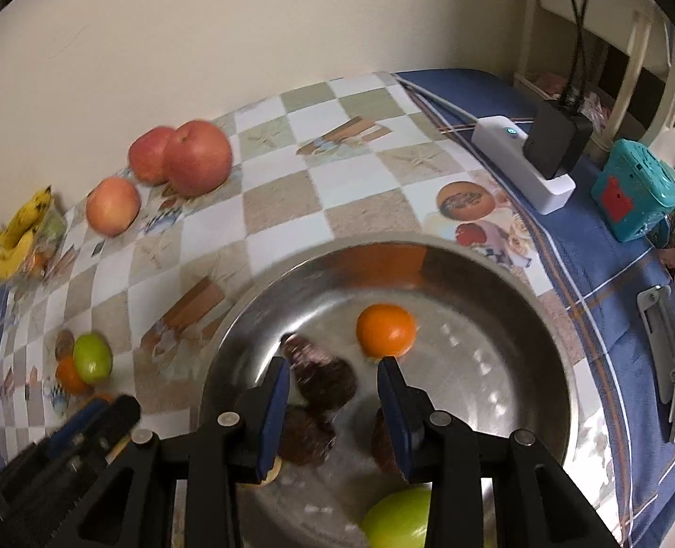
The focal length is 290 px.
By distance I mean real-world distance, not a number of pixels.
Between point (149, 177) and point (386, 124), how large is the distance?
285 millimetres

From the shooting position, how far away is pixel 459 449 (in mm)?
59

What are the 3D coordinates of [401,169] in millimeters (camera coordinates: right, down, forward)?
(56, -92, 239)

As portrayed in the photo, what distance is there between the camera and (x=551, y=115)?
158 millimetres

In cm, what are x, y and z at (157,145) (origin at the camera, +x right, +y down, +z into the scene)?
(-20.6, -15.2, 26.6)

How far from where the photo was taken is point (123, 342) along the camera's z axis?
0.681 feet

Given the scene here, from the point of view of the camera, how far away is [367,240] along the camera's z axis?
18.5 cm

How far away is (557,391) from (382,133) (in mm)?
284

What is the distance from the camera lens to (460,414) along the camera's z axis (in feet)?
0.511

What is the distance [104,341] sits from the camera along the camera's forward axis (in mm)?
201

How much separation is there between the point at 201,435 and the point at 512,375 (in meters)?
0.180

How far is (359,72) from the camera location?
13.93 inches

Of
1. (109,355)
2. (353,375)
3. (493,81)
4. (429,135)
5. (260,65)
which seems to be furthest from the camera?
(493,81)

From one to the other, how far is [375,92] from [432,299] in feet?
0.911

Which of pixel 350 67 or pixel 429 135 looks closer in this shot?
pixel 429 135

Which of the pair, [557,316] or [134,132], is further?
[134,132]

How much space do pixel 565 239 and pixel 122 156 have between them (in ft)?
1.872

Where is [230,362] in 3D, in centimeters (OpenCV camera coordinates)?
(-6.8, 5.5, 16.8)

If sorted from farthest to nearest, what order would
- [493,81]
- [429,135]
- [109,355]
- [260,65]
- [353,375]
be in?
[493,81] → [260,65] → [429,135] → [109,355] → [353,375]

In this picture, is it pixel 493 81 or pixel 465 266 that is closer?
pixel 465 266

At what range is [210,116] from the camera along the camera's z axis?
1.135 feet

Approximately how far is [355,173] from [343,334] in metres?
0.140

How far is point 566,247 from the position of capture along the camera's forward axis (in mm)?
188
